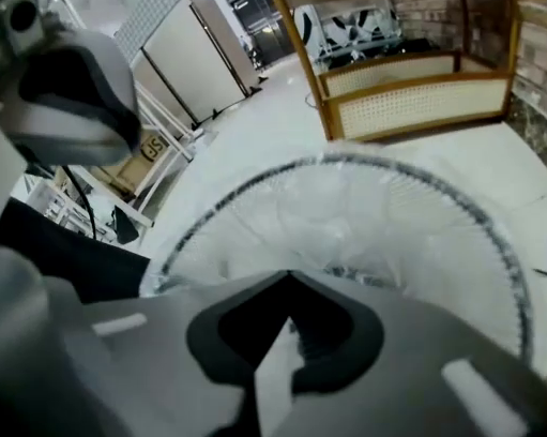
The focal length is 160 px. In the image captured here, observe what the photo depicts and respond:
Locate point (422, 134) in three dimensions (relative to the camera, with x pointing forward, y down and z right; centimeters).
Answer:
(32.6, -23.9, 44.4)

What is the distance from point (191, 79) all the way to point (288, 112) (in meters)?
1.539

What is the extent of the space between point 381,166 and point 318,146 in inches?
19.83

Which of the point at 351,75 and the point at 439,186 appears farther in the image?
the point at 351,75

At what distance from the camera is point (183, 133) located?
41.83 inches

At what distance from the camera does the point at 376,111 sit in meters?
0.302

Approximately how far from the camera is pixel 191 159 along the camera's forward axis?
115.0 cm

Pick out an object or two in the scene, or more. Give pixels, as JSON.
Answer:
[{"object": "translucent trash bag", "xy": [373, 216]}]

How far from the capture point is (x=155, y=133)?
0.900 meters

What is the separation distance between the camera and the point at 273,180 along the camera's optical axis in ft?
0.439

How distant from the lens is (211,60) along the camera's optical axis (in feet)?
3.811

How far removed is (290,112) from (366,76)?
1.551ft

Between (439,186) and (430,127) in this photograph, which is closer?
(439,186)

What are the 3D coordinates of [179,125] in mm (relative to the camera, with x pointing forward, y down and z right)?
(1018, -668, -727)

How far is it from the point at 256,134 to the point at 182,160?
702mm

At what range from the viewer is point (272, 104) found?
1.027 metres

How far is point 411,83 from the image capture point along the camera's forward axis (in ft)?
0.702

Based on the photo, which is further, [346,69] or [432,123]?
[346,69]
